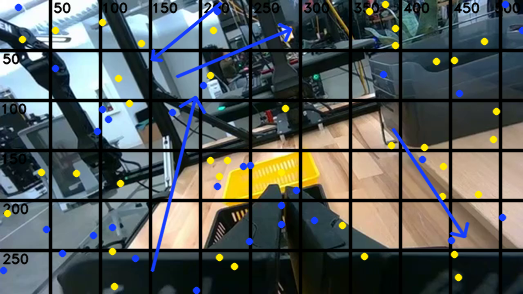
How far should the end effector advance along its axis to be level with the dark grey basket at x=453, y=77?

26.0 cm

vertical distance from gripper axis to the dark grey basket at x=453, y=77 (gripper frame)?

up by 2.1 cm

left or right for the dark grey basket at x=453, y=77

right

